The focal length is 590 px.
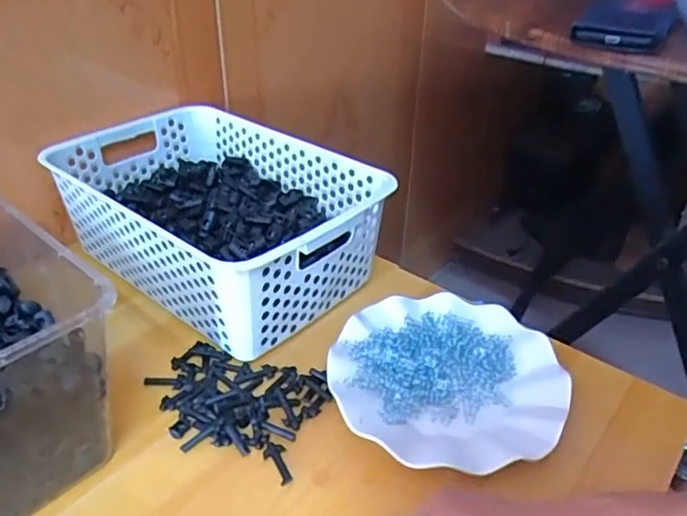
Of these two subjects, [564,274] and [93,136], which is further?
[564,274]

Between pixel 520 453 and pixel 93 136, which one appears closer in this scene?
pixel 520 453

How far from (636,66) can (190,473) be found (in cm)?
50.9

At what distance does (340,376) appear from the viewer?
18.25 inches

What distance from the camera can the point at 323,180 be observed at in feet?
1.977

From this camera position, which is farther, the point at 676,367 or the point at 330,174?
the point at 676,367

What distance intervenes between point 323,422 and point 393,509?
0.282 ft

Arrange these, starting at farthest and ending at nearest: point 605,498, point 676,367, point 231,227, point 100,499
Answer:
point 676,367 > point 231,227 > point 100,499 > point 605,498

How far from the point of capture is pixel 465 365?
488 millimetres

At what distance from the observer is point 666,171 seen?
4.386 feet

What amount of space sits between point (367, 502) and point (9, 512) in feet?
0.740

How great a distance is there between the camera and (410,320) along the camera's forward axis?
0.520 m

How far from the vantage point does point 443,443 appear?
42.6cm

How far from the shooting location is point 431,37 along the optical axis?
1.078 meters

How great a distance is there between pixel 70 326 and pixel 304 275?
0.669ft

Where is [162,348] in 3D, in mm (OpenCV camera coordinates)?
(-157, 79, 511)

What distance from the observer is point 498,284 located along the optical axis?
1507 millimetres

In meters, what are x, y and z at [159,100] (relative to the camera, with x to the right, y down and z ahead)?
(-0.216, -0.185, 0.690)

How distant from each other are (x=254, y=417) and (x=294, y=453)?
45 millimetres

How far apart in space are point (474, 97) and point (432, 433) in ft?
3.437

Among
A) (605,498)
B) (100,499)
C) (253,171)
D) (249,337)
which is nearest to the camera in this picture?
(605,498)

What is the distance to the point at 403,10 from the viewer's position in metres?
1.000

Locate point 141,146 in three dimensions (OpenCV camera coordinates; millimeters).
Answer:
(-227, -125, 659)
